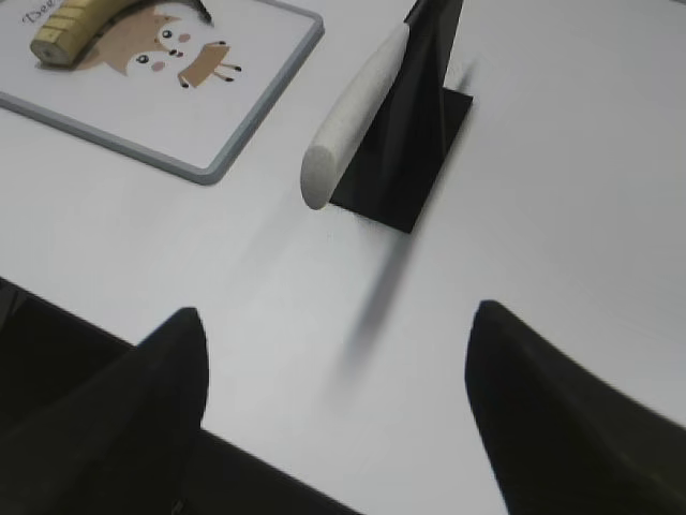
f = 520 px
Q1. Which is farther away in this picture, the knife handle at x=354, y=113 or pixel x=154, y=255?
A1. That's pixel x=154, y=255.

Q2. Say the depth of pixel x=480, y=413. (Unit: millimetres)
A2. Estimated at 114 millimetres.

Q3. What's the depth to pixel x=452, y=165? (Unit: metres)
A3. Depth: 0.446 metres.

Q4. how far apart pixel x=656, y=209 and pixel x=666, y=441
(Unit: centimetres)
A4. It comes to 42.1 centimetres.

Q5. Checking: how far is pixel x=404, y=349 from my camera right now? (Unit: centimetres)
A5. About 36.1 centimetres from the camera.

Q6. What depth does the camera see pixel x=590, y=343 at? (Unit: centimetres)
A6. Around 36.9 centimetres.

